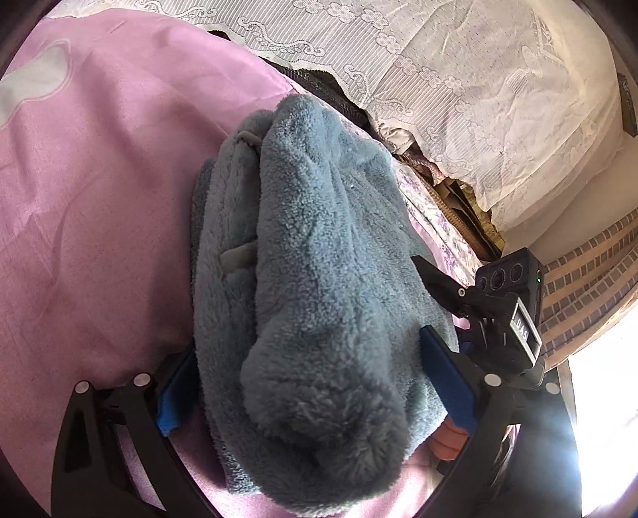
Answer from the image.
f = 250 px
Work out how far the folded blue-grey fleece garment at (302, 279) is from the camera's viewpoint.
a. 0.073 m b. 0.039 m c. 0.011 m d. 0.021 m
a
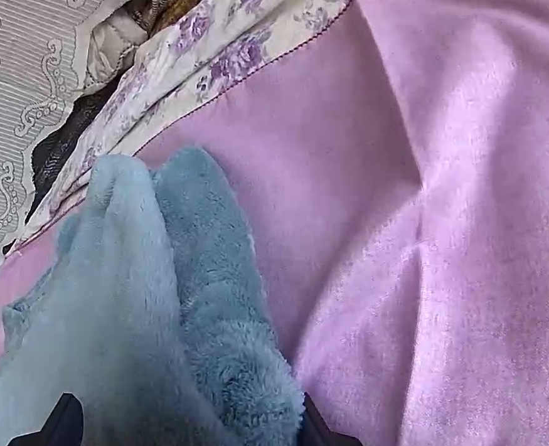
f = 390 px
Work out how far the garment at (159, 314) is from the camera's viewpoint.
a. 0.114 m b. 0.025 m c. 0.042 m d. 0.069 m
a
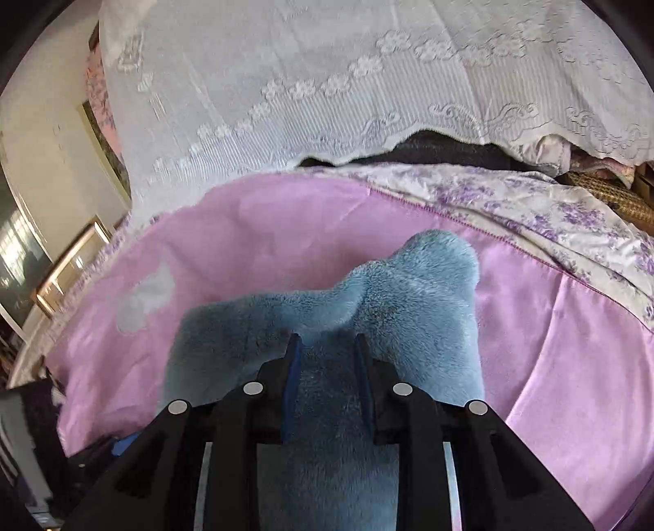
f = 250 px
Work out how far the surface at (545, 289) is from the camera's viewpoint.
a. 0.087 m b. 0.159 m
b
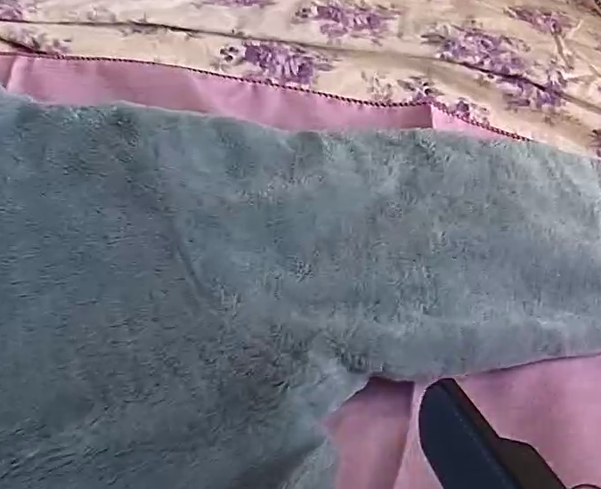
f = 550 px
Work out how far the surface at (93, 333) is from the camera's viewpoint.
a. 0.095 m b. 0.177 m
b
